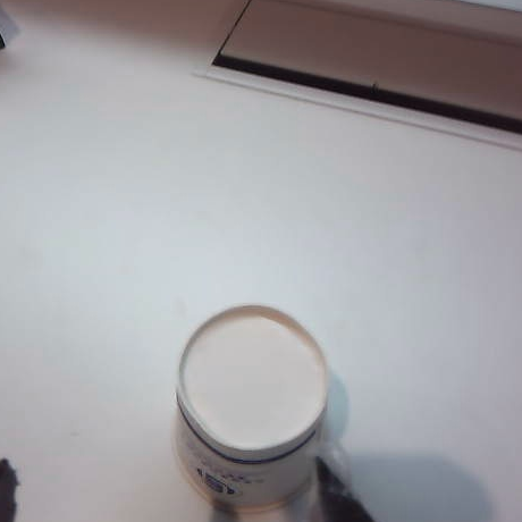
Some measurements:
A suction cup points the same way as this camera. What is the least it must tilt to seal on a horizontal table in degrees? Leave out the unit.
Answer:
32
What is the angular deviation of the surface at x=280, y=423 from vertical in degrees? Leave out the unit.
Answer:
82
